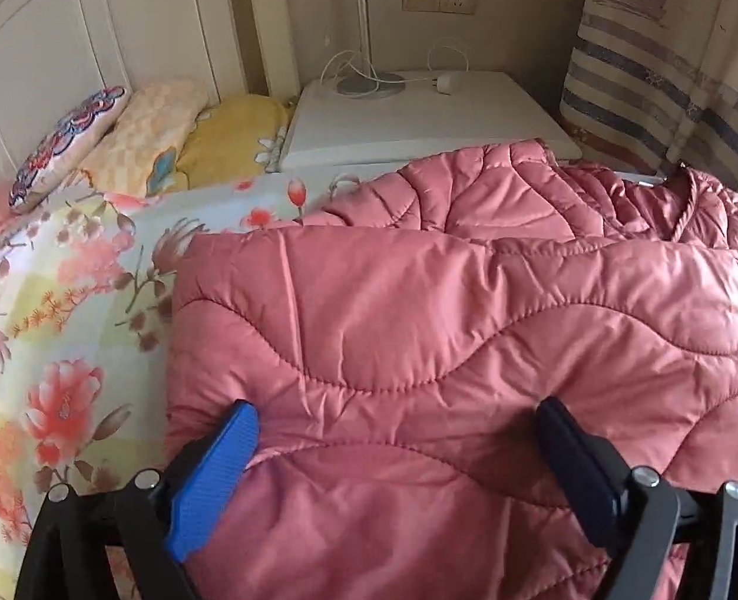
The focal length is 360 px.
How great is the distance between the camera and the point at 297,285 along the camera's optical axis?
0.131 m

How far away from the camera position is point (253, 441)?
11.1 centimetres

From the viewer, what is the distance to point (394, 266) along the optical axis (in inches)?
5.27

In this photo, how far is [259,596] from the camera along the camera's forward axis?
0.274 feet

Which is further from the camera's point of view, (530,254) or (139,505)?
(530,254)

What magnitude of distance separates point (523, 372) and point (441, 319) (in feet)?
0.116

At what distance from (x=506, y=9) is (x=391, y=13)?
0.274m

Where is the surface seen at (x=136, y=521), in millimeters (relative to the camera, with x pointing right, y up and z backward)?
(-52, -48, -56)

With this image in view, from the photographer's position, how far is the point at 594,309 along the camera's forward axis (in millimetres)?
124

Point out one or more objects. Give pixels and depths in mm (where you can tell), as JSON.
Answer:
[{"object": "large pink quilted coat", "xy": [458, 317], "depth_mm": 128}, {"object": "floral bedsheet", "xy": [46, 330]}, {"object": "white headboard", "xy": [75, 34]}, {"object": "white nightstand", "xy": [417, 116], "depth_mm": 590}, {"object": "striped curtain", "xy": [694, 82]}]

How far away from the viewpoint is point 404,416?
0.118 m

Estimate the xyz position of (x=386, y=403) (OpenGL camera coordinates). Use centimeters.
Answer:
(0.5, -3.5, -11.9)

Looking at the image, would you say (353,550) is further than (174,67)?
No

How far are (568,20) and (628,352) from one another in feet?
3.118

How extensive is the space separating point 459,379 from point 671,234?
189 mm

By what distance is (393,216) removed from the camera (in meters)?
0.174

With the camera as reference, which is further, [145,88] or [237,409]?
[145,88]

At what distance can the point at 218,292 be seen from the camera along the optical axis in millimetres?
132
